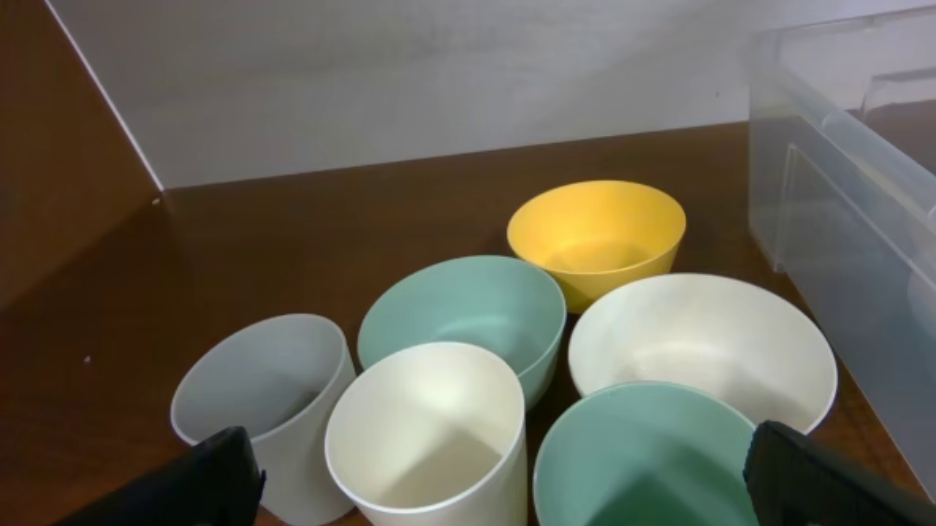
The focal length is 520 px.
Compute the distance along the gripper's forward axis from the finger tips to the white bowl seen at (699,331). About 18 cm
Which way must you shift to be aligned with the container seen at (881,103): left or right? Right
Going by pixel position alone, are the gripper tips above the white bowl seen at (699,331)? No
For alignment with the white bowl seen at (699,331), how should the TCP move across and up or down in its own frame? Right by 11 cm, down by 9 cm
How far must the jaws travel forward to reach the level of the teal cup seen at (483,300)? About 23 cm
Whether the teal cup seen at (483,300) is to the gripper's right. No
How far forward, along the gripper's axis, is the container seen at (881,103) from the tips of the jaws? About 30 cm
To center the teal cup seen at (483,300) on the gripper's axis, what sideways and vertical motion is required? Left by 2 cm, down by 10 cm
